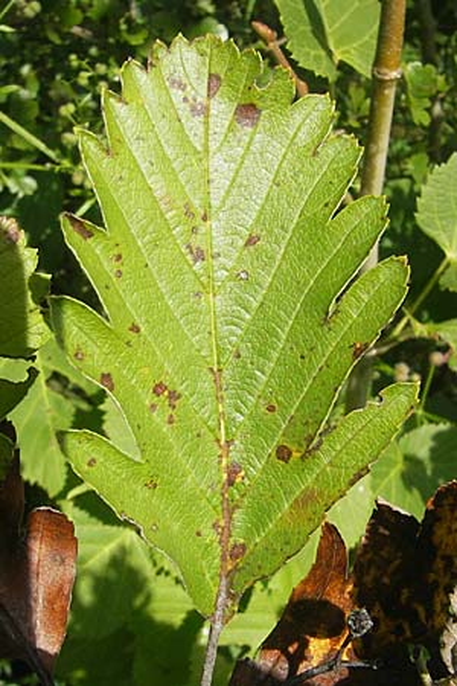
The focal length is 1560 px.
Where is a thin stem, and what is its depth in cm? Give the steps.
Position in the image: (419, 299)
Endpoints: (390, 339), (448, 259)
Size in pixels = √((448 − 390)² + (339 − 259)²) = 99 px
Physical size ≈ 2.1 cm
Depth = focal length × physical size / size in pixels = 1560 × 2.1 / 99 = 33.1 cm
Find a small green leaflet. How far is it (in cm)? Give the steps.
Position in the image: (226, 311)
Endpoints: (212, 37), (235, 604)
Size in pixels = √((235 − 212)² + (604 − 37)²) = 567 px
Physical size ≈ 8.2 cm
Depth = focal length × physical size / size in pixels = 1560 × 8.2 / 567 = 22.6 cm
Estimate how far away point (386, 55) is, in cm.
28.8
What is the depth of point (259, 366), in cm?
22.5
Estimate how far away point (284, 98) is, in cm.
23.7
